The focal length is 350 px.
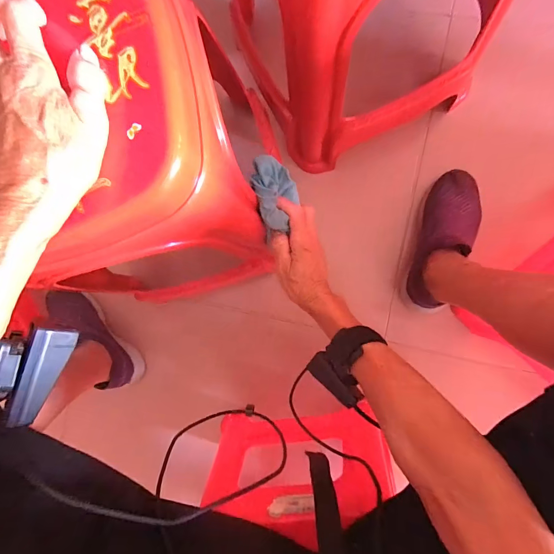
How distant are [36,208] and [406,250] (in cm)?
57.0

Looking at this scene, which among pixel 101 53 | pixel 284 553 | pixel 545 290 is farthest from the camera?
pixel 284 553

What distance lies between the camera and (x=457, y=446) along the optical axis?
0.263 m

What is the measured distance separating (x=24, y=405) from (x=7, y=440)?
0.119m

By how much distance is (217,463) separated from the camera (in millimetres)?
549

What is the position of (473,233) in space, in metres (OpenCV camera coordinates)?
(0.317, -0.070, 0.558)

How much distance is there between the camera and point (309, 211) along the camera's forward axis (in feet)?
1.512

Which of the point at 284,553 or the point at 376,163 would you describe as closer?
the point at 284,553

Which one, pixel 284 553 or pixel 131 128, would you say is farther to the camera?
pixel 284 553

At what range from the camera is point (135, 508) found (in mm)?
357

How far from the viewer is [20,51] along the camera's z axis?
8.21 inches

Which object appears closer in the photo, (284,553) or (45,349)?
(45,349)

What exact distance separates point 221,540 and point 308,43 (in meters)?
0.524

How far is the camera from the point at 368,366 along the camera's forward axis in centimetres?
33.8

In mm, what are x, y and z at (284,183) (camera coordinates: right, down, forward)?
(10, -115, 429)

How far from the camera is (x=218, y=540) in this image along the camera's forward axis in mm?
367

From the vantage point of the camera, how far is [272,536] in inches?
15.02

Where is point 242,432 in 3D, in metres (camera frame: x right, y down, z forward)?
(-0.061, 0.272, 0.607)

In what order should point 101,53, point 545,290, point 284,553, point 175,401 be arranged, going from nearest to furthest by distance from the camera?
point 101,53 → point 545,290 → point 284,553 → point 175,401

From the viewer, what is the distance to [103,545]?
12.86 inches

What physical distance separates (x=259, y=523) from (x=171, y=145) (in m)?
0.405

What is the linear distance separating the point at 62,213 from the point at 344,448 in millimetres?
473

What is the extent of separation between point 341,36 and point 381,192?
367mm
